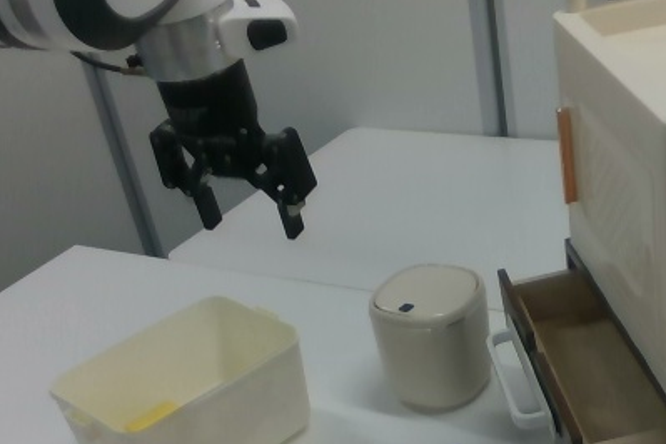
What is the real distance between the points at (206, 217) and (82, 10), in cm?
28.7
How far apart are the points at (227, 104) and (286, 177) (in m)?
0.079
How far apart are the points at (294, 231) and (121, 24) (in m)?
0.264
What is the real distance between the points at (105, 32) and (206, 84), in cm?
13.2
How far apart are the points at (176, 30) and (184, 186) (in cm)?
18.7
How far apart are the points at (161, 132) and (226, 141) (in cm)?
7.1
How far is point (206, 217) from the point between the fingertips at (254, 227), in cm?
4.7
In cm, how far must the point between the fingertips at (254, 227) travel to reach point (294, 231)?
5.1
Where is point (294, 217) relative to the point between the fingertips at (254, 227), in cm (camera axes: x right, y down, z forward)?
4.5, -0.4, -3.8
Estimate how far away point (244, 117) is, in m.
0.863
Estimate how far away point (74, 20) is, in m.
0.695
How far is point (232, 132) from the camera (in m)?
0.873
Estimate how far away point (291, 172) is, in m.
0.879
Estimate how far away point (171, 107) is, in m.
0.850
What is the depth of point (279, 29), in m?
0.832
